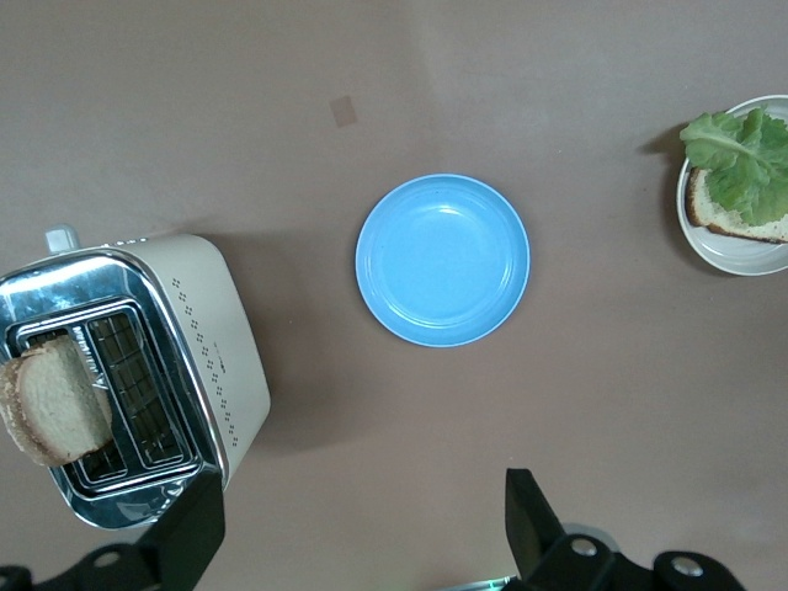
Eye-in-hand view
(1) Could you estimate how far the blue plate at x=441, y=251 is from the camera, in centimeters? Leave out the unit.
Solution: 56
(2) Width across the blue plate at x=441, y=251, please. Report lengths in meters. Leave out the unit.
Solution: 0.20
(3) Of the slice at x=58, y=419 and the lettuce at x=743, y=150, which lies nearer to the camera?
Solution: slice
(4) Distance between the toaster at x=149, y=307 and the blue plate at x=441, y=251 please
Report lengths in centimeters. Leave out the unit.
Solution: 31
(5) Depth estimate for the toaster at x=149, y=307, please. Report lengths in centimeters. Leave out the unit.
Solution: 39
